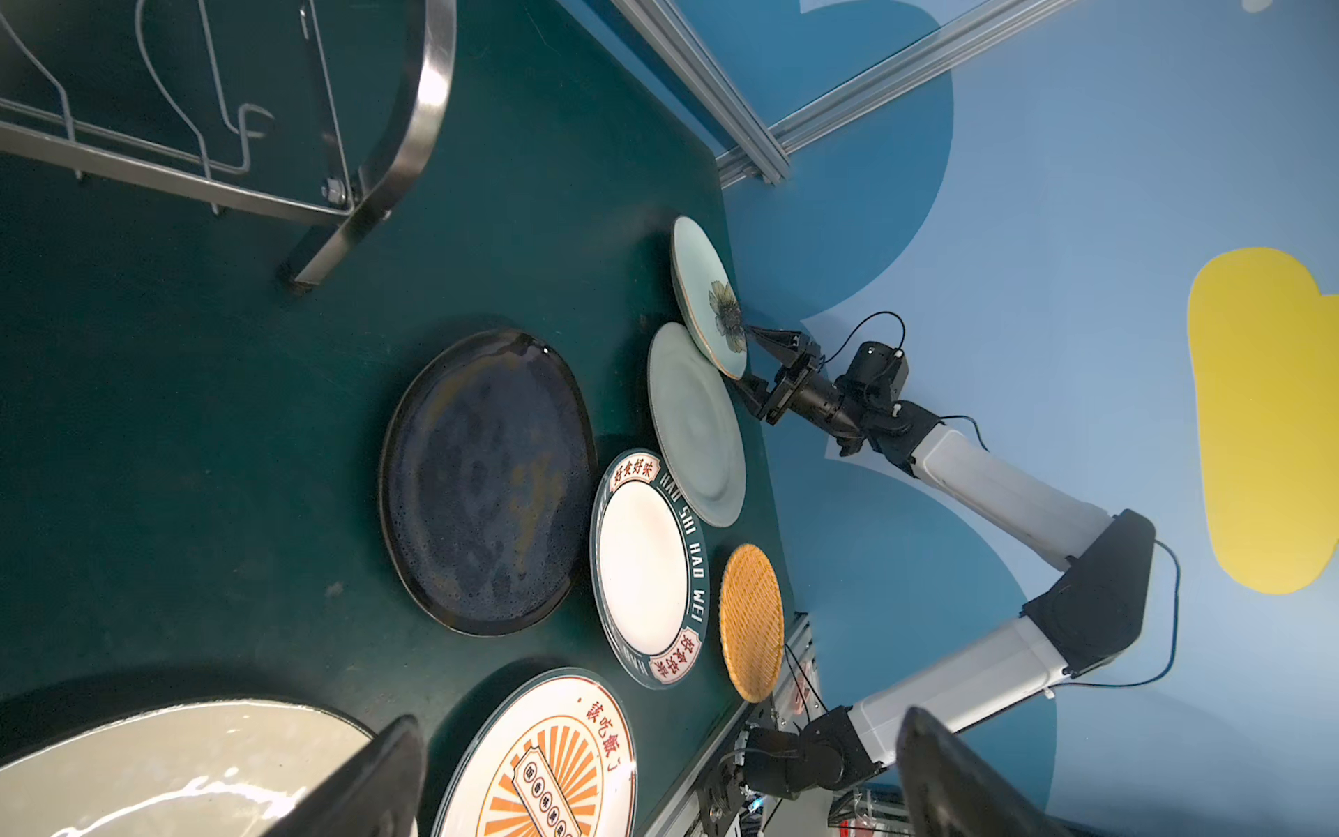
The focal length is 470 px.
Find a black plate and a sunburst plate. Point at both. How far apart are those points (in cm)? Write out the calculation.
Black plate: pixel (486, 478), depth ≈ 30.6 cm
Sunburst plate: pixel (550, 761), depth ≈ 32.4 cm
Offset across the image ≈ 18.6 cm
Depth offset = 32.4 - 30.6 = 1.8 cm
Straight-line distance = √(offset across the image² + depth offset²) = √(18.6² + 1.8²) = 18.7 cm
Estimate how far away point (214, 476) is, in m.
0.204
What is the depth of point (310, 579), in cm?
22.8
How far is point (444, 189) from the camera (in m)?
0.320
